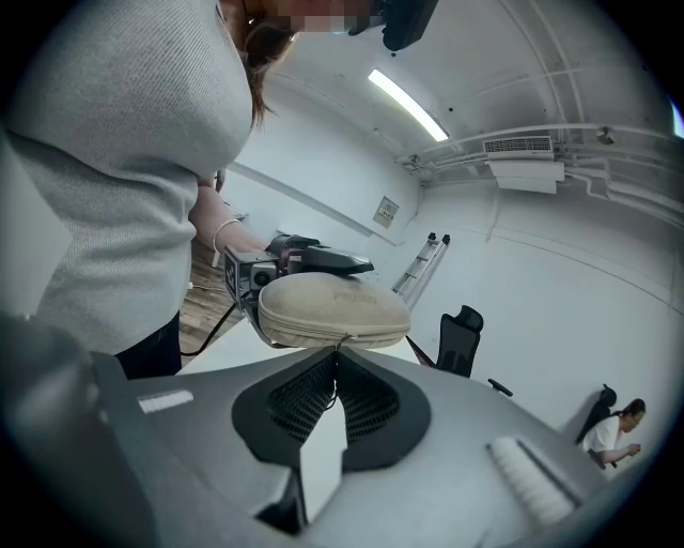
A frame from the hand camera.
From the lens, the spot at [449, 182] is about 8 ft away.
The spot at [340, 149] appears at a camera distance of 8 ft.
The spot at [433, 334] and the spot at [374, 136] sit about 11 ft from each other.
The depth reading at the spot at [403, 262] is 10 ft.
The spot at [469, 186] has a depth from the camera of 7 ft.
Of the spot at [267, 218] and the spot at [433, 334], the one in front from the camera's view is the spot at [433, 334].
